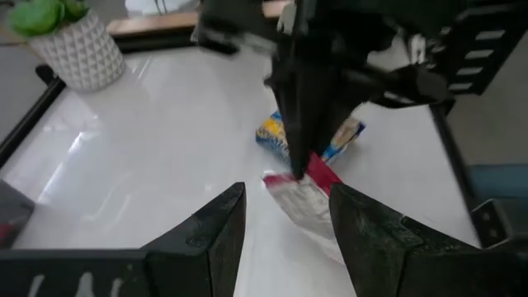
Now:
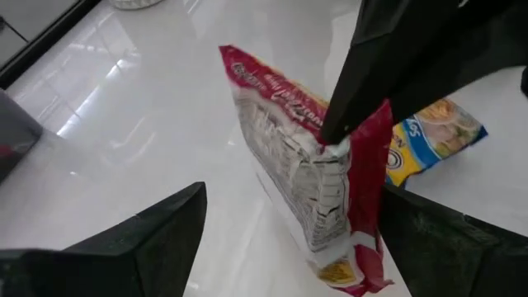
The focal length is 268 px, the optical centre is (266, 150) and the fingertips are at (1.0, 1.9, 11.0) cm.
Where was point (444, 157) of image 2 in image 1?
[339, 147]
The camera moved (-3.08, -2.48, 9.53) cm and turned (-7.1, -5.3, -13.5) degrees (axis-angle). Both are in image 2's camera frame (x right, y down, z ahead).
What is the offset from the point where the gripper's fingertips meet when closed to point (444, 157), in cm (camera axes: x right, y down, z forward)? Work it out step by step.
Match in image 1: (339, 147)
Lens distortion: small
Without the rotation = (339, 147) rotated by (7.1, 5.3, 13.5) degrees = (369, 134)
Parallax in x = 369 − 444 = -75 px
Pixels from centre = 369 − 266 = 103 px
Depth = (focal length × move right − pixels from centre × move ahead) ÷ parallax = (268 × (-3.08) − 103 × 9.53) ÷ (-75) = (-825.44 − 981.59) ÷ (-75) = -1807.03 ÷ (-75) = 24.1 cm
Right of the camera ≈ 16.2 cm
Down from the camera ≈ 0.6 cm
From the fingertips = (right, down, depth) − fingertips = (16.2, 0.6, 24.1) − (1.0, 1.9, 11.0) = (15.2, -1.3, 13.1) cm
If I closed now, would that point be between the fingertips? no
